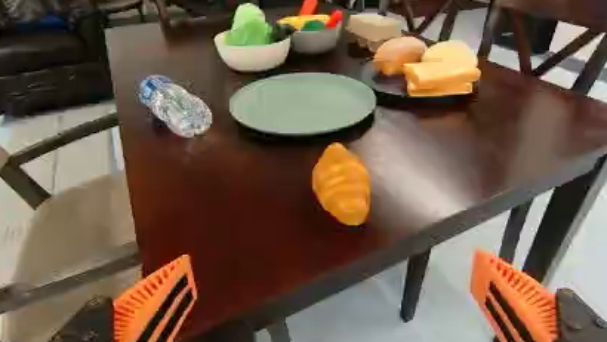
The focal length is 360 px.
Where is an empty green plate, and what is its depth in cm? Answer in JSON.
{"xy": [302, 105], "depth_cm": 62.9}
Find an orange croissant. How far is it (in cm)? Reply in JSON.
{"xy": [339, 185], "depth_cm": 39.0}
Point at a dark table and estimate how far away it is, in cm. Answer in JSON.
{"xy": [473, 153], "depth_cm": 50.9}
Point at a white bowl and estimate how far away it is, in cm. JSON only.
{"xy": [252, 51], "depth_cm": 72.4}
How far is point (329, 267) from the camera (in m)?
0.343
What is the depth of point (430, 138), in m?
0.542
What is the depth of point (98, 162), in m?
1.709
